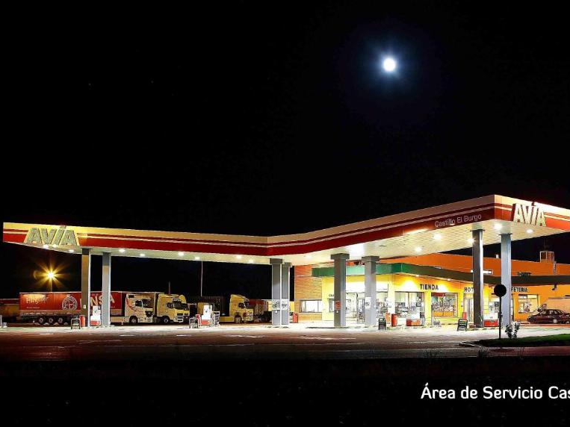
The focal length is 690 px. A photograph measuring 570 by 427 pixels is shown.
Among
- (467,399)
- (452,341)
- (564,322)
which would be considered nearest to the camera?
(467,399)

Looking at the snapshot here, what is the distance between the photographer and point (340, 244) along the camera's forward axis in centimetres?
4103

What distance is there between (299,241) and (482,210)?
1623 centimetres

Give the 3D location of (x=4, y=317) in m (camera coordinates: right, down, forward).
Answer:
(-24.62, 9.15, 61.25)

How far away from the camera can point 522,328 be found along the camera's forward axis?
4324 centimetres

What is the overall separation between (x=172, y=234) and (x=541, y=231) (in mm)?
22282

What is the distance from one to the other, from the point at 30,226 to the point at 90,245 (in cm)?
390

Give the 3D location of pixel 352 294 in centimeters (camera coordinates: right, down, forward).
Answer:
(564, 672, 5687)

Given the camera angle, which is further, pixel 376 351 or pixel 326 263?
pixel 326 263

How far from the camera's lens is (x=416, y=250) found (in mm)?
46338

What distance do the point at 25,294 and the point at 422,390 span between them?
49.0m

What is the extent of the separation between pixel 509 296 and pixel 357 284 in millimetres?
22952

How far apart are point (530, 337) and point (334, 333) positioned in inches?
440

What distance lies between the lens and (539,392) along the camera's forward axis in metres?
11.2

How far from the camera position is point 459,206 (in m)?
32.4

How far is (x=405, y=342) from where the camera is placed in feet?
86.5

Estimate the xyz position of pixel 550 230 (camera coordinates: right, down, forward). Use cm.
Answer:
(1337, 85, 3414)

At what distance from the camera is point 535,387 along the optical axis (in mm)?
11883

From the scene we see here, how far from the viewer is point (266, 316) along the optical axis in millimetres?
64007

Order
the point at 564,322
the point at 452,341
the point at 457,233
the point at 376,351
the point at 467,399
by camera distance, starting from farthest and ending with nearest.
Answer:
1. the point at 564,322
2. the point at 457,233
3. the point at 452,341
4. the point at 376,351
5. the point at 467,399

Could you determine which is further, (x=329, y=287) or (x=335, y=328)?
(x=329, y=287)

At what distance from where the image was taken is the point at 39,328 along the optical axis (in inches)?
1835

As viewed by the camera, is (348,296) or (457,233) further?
(348,296)
